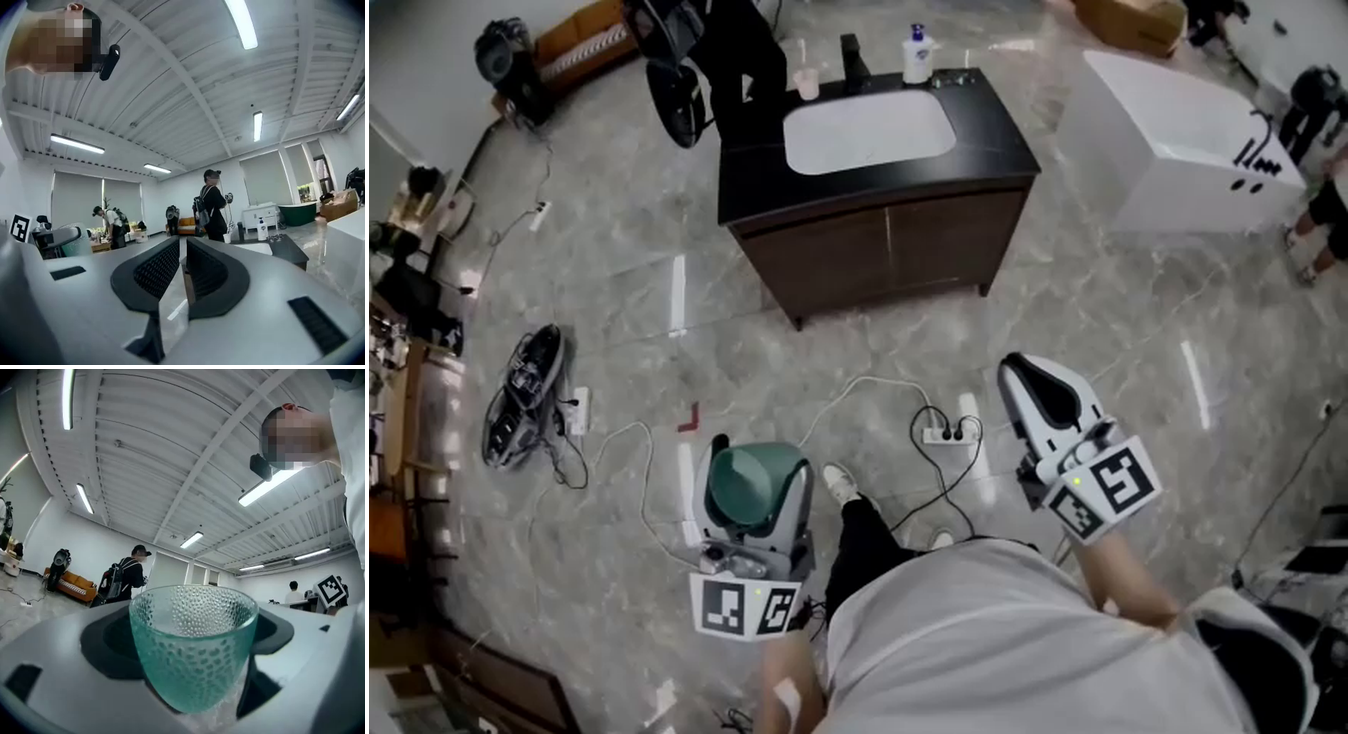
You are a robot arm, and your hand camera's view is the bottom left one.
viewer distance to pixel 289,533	80.9 inches
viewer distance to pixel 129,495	89.0 inches
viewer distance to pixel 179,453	49.7 inches
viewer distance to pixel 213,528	109.6 inches
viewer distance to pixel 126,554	147.4 inches
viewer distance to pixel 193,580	183.8 inches
